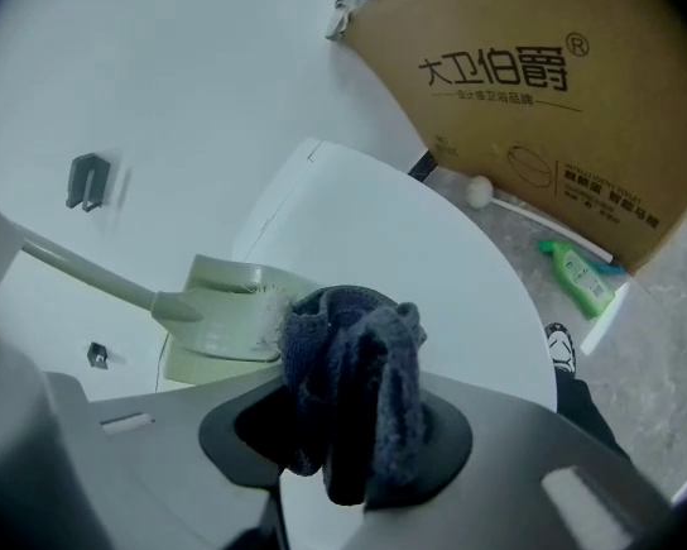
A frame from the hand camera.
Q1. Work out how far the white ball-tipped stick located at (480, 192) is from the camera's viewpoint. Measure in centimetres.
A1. 50.5 centimetres.

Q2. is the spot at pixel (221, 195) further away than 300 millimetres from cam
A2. Yes.

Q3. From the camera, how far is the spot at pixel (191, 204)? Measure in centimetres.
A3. 51.6 centimetres.

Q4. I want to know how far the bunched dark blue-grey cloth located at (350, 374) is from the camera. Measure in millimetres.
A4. 75 millimetres.

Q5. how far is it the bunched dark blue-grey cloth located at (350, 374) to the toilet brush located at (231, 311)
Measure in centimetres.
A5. 10.6 centimetres.

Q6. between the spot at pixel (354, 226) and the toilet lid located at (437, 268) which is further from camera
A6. The spot at pixel (354, 226).

